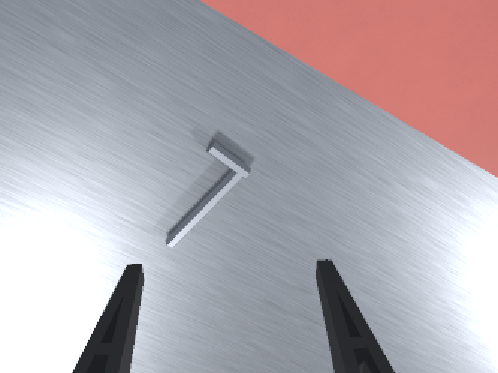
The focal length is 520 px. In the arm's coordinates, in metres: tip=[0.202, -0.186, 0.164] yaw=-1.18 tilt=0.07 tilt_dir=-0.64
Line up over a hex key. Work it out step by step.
Hex key: pixel (214, 195)
Going straight down, the gripper lands at: (210, 95)
Offset right in the picture: about -0.001 m
Offset up in the picture: about -0.049 m
Picture right, in the arm's axes = (cos(yaw), sin(yaw)) = (cos(-1.18), sin(-1.18)) = (0.381, -0.925)
Picture up, in the arm's axes = (-sin(yaw), cos(yaw)) = (0.925, 0.381)
Move = offset right * picture right + offset up * picture up = -0.001 * (0.381, -0.925) + (-0.049) * (0.925, 0.381) = (-0.046, -0.018) m
Target = tip + move = (0.202, -0.186) + (-0.046, -0.018) = (0.156, -0.204) m
Distance to move = sqrt((-0.046)^2 + (-0.018)^2) = 0.049 m
Lined up before moving (within 0.02 m)? 0.049 >= 0.02, so no
